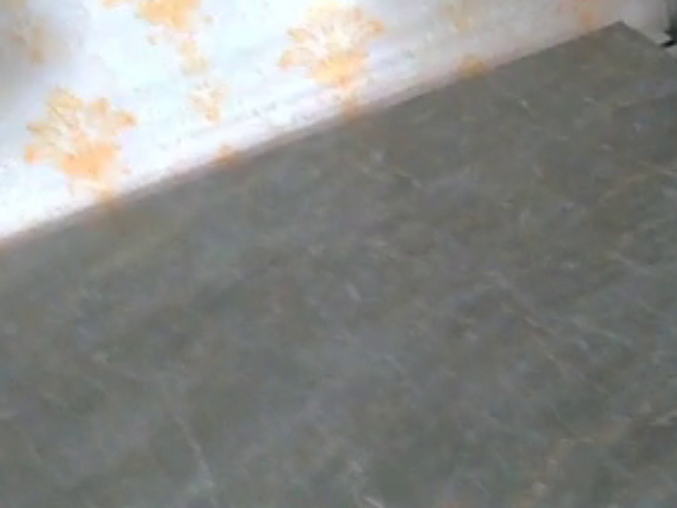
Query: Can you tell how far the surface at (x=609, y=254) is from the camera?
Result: 366 millimeters
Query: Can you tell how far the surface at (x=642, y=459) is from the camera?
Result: 287 millimeters
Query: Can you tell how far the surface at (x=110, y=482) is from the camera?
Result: 337 millimeters
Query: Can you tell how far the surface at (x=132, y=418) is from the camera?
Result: 362 millimeters
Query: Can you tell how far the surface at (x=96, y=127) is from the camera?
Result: 487 millimeters
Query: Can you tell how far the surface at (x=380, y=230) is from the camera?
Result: 418 millimeters
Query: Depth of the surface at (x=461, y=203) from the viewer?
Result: 417 millimeters
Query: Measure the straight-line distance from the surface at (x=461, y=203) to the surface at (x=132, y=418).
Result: 169 millimeters
